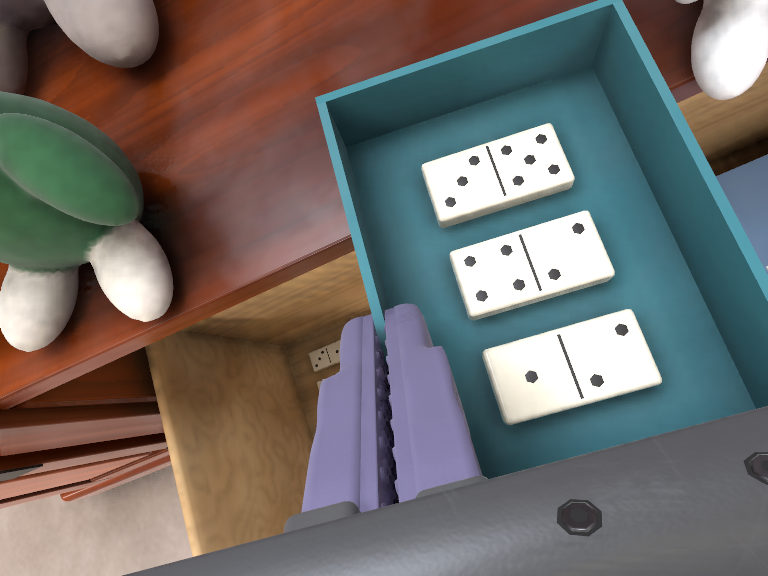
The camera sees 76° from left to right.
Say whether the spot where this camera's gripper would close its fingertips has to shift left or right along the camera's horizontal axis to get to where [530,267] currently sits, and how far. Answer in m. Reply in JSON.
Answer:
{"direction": "right", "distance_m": 0.046}

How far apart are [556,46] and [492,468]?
142 mm

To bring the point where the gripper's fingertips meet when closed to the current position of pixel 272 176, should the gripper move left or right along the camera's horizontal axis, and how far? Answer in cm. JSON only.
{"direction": "left", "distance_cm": 5.8}

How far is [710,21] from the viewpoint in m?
0.19

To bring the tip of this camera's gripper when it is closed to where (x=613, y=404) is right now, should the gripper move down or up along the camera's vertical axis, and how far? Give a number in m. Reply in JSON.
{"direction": "down", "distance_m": 0.020}

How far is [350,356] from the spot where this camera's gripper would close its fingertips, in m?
0.03

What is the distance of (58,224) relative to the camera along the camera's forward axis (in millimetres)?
214

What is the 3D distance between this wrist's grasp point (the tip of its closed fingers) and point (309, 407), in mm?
468

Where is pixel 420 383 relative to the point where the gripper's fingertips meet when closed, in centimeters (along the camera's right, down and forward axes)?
(0.7, 0.5, -4.5)

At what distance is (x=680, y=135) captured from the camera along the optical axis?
0.464 ft

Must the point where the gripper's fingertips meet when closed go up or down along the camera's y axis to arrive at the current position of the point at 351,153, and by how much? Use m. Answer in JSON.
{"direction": "up", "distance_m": 0.068}

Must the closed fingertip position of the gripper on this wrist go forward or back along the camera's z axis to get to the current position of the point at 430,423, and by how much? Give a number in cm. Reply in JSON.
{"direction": "back", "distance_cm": 5.8}

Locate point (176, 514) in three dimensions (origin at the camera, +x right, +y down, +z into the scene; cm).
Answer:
(-30.6, 33.4, 72.2)

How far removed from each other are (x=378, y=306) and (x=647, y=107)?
10.5cm

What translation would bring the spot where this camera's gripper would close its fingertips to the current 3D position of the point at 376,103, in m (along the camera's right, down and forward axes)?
(-0.004, -0.080, 0.020)

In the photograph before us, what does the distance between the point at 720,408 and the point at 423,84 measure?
139 millimetres

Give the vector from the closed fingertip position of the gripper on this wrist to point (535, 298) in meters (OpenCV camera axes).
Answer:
(0.047, -0.012, 0.005)

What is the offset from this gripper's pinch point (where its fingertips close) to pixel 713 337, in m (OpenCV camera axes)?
(0.101, 0.000, 0.000)

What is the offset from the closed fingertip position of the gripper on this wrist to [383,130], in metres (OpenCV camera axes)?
(-0.002, -0.076, 0.036)

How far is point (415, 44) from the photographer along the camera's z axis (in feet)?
0.80
